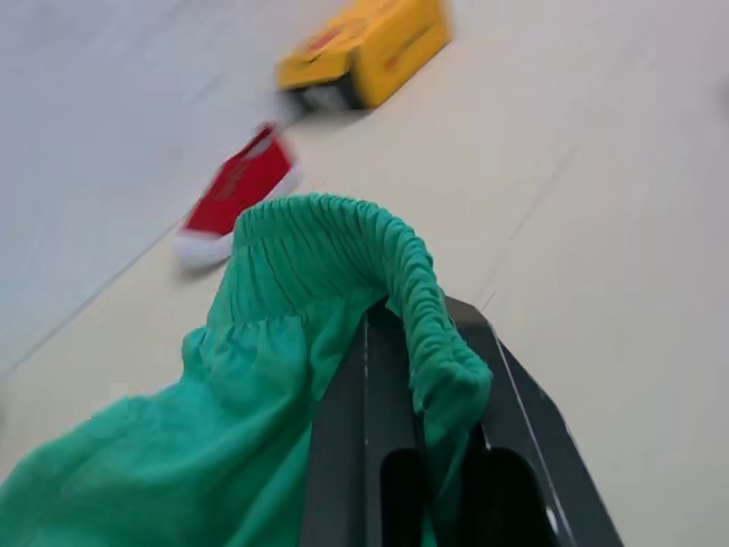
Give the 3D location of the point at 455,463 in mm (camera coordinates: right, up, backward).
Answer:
(12, -26, -60)

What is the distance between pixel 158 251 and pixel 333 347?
19.20 inches

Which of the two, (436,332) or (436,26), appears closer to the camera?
(436,332)

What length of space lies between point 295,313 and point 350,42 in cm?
51.1

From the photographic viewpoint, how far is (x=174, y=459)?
0.09m

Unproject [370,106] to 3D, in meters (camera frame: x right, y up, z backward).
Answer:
(0.008, 0.211, -0.568)

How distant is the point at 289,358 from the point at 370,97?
1.672 ft

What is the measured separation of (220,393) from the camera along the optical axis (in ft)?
0.35

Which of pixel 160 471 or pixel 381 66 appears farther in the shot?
pixel 381 66

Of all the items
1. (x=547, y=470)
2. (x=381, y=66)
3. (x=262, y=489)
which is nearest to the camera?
(x=547, y=470)

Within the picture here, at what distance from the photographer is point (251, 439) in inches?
3.75

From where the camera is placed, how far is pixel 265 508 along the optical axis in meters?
0.09

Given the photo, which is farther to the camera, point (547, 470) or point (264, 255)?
point (264, 255)

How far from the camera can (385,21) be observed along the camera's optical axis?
0.54 metres

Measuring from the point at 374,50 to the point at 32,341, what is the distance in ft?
1.65

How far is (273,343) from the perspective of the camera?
0.11 m

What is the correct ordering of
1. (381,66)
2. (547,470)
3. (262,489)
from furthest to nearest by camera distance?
(381,66)
(262,489)
(547,470)

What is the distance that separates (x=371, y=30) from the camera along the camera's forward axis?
53.4 centimetres

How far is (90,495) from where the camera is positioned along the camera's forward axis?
0.09m

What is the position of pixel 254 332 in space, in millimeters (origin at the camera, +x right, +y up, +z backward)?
(-27, -15, -110)

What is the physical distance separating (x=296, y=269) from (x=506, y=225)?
0.731 ft

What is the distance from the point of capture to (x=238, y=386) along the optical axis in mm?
105
